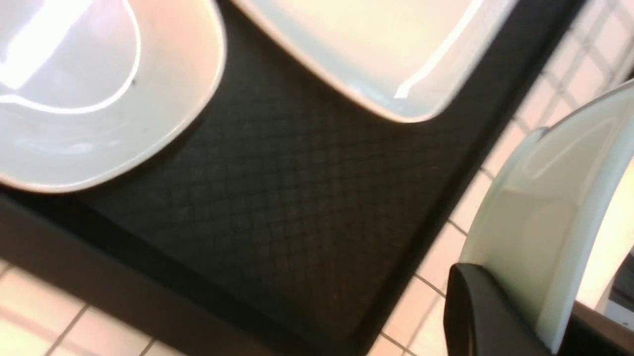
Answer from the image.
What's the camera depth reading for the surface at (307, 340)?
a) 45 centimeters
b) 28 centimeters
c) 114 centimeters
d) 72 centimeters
b

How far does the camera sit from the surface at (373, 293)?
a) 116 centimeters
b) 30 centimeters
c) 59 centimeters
b

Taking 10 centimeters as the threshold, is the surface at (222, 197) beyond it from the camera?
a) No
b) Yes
b

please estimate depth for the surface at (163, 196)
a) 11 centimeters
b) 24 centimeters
b

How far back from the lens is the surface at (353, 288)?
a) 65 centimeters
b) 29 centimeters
b

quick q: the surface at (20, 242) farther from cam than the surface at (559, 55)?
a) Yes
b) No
b

